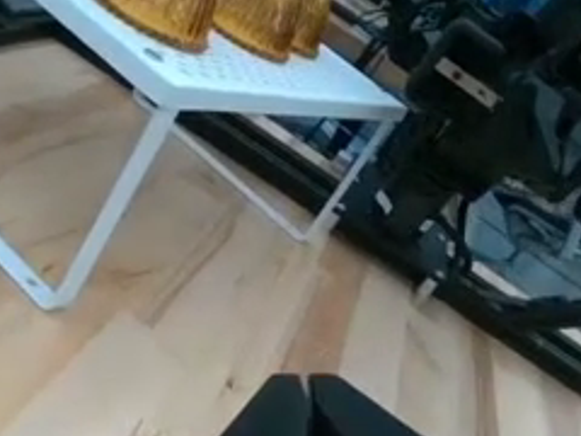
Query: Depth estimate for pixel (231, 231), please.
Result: 62.3 centimeters
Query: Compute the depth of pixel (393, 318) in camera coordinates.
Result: 66.4 centimeters
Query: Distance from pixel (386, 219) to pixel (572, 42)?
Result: 24.8 centimeters
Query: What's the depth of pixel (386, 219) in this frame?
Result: 76.7 centimeters
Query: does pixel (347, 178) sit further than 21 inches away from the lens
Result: yes
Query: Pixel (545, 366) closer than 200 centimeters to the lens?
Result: yes
